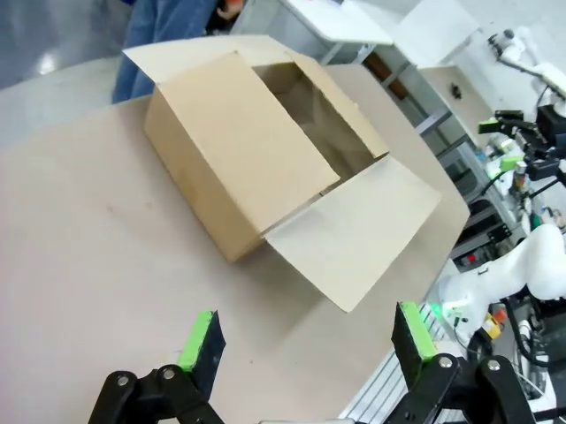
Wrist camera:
The real-world distance between the box at <256, 142> and the point at <497, 19> is approximately 300.4 cm.
The estimated depth of the point at <87, 34> from the camera is 152.0 cm.
The estimated distance from the point at <123, 25> to the point at <61, 297> is 212.6 cm.
